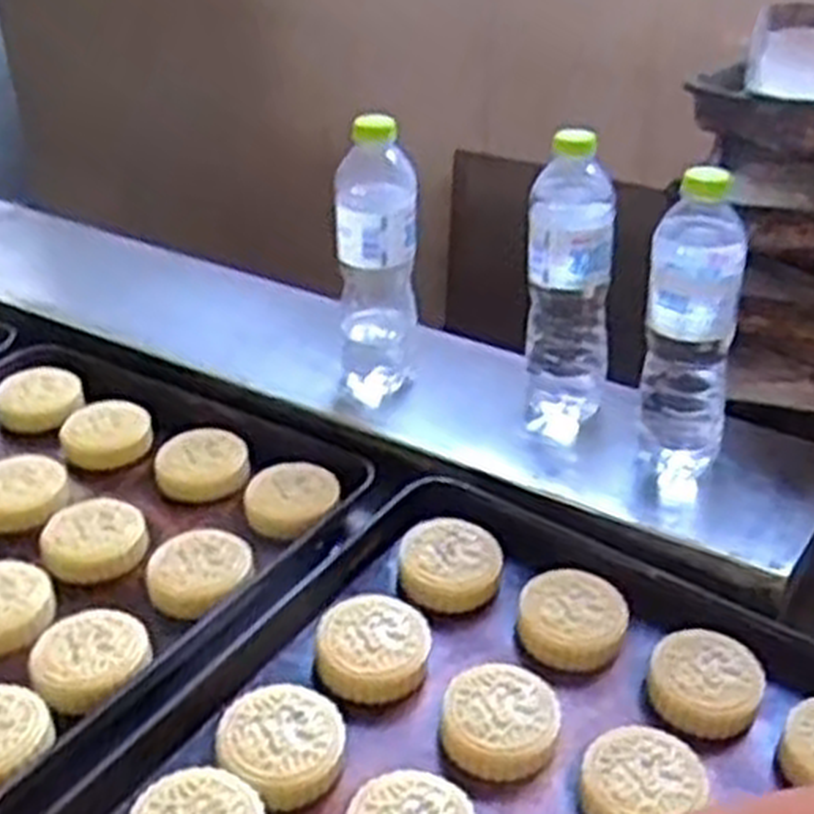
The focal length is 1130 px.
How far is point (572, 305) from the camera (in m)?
0.840
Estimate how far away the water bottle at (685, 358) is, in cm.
80.0
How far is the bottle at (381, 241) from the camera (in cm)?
92.1
